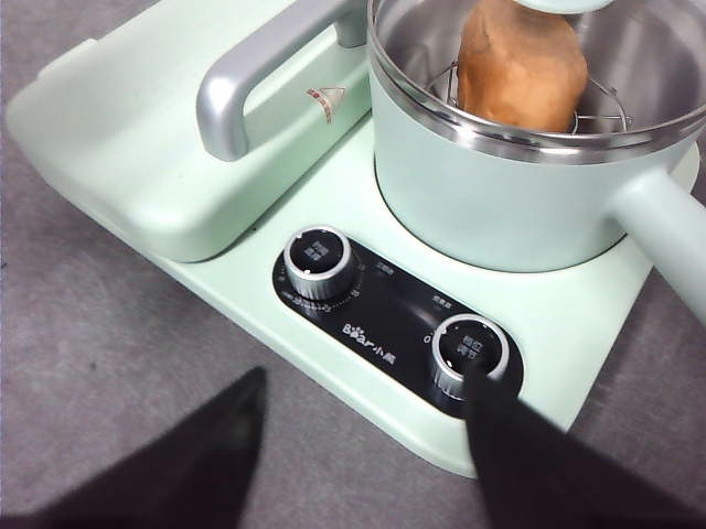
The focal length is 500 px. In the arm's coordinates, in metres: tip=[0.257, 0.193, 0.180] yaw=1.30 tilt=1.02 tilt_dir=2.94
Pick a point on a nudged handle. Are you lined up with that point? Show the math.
Nudged handle: at (258, 55)
Going straight down, the gripper lands at: (393, 512)
Offset right in the picture ≈ -0.054 m
Offset up in the picture ≈ 0.177 m
Picture right, in the arm's axes = (cos(yaw), sin(yaw)) = (cos(1.30), sin(1.30)) = (0.267, 0.964)
Picture up, in the arm's axes = (-sin(yaw), cos(yaw)) = (-0.964, 0.267)
Move = offset right × picture right + offset up × picture up = -0.054 × (0.267, 0.964) + 0.177 × (-0.964, 0.267) = (-0.185, -0.005) m
New position = tip + move = (0.257, 0.193) + (-0.185, -0.005) = (0.072, 0.188) m
Length of the move = √((-0.185)² + (-0.005)²) = 0.185 m
Lined up (within 0.02 m)? 0.185 ≥ 0.02, so no
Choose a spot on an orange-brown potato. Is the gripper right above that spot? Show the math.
Orange-brown potato: at (523, 71)
Going straight down, the gripper lands at: (393, 512)
Offset right in the picture ≈ 0.066 m
Offset up in the picture ≈ 0.145 m
Picture right, in the arm's axes = (cos(yaw), sin(yaw)) = (cos(1.30), sin(1.30)) = (0.267, 0.964)
Picture up, in the arm's axes = (-sin(yaw), cos(yaw)) = (-0.964, 0.267)
Move = offset right × picture right + offset up × picture up = 0.066 × (0.267, 0.964) + 0.145 × (-0.964, 0.267) = (-0.122, 0.102) m
New position = tip + move = (0.257, 0.193) + (-0.122, 0.102) = (0.135, 0.295) m
Length of the move = √((-0.122)² + 0.102²) = 0.159 m
Lined up (within 0.02 m)? 0.159 ≥ 0.02, so no
